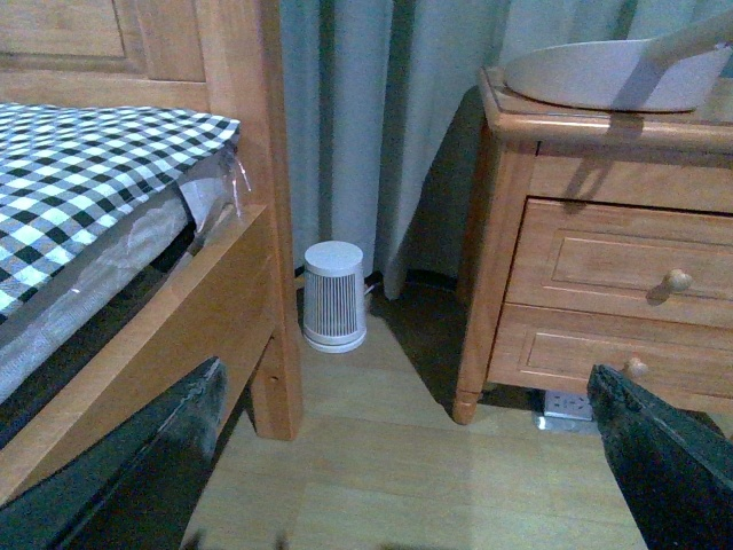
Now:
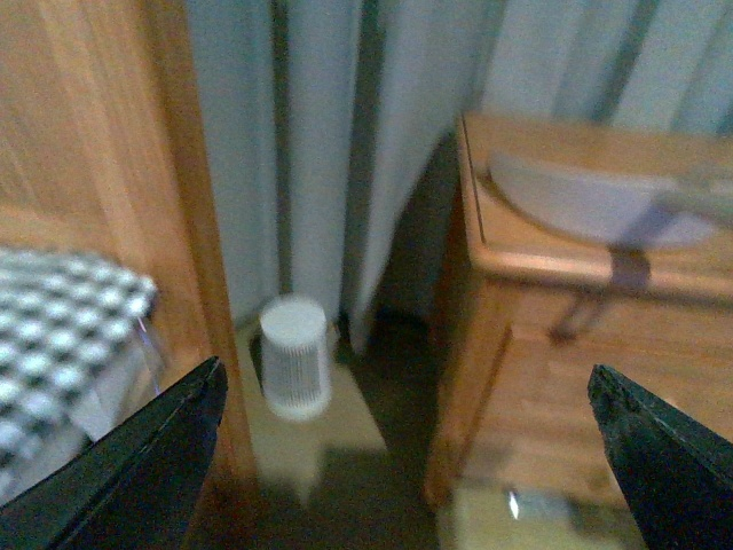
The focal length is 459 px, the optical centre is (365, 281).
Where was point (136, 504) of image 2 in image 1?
on the gripper
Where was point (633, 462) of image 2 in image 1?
on the gripper
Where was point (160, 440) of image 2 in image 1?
on the gripper
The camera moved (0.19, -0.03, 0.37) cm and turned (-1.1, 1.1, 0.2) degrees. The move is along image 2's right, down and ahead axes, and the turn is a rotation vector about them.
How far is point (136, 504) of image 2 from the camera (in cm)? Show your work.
In image 1: it moves with the camera, so can't triangulate
Depth by eye ≈ 6.8 cm
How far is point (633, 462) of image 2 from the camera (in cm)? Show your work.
In image 1: it moves with the camera, so can't triangulate
Depth by eye ≈ 8.6 cm
